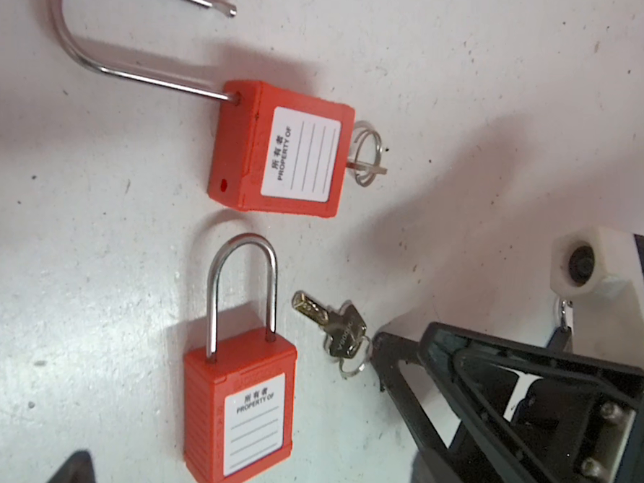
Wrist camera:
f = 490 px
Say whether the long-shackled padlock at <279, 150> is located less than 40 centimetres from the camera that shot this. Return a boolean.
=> True
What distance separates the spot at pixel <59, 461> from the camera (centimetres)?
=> 14.9 centimetres.
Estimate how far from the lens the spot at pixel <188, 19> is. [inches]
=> 5.7 inches.
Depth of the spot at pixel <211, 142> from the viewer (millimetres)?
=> 160 millimetres.
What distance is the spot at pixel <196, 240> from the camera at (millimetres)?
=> 165 millimetres.
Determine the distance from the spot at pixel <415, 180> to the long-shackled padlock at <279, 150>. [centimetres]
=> 10.9 centimetres.
